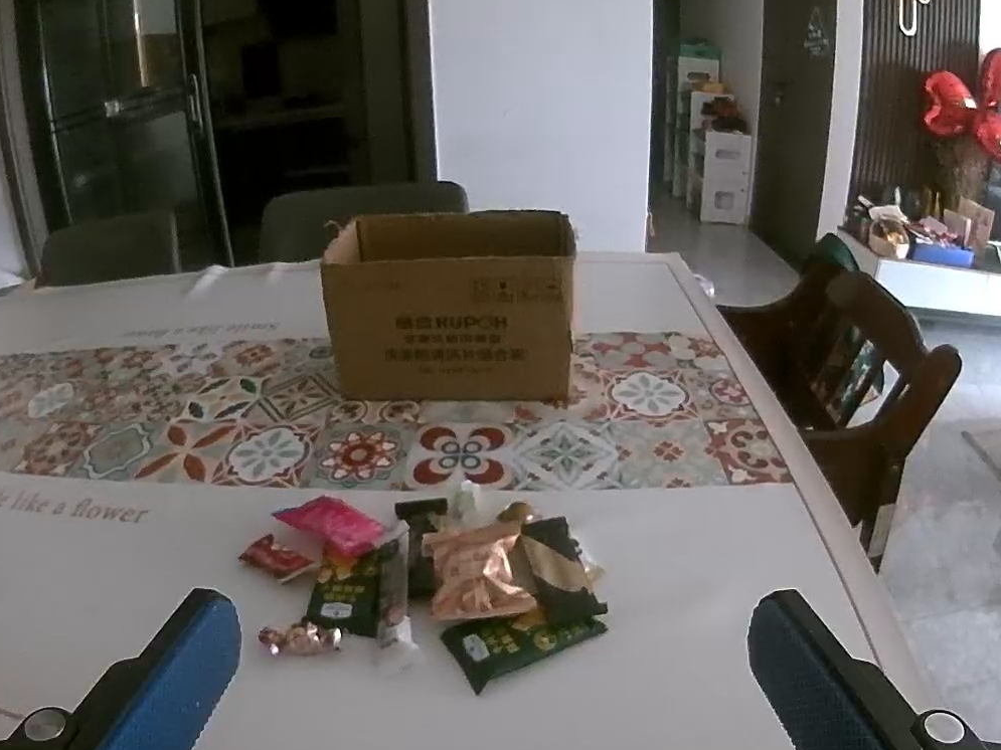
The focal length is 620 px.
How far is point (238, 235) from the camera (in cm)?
189.9
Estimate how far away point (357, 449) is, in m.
0.550
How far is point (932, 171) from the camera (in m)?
2.163
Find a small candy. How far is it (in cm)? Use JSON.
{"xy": [343, 526], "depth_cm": 43.1}
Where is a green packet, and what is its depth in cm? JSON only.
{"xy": [343, 598], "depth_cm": 39.0}
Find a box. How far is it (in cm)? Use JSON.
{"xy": [455, 309], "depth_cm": 55.2}
